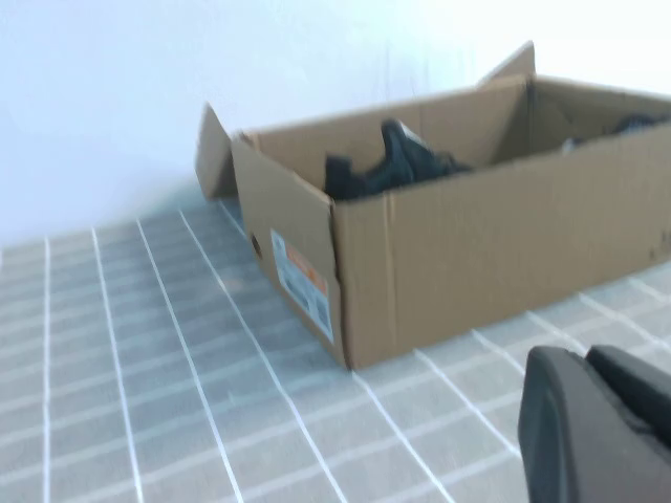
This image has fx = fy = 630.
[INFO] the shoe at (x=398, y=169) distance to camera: 54.3 centimeters
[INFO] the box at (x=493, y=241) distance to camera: 42.9 centimeters
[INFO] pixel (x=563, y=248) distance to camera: 46.1 centimeters
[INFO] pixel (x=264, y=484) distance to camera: 34.6 centimeters
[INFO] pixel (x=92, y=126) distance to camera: 67.2 centimeters
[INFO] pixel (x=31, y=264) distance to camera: 65.2 centimeters
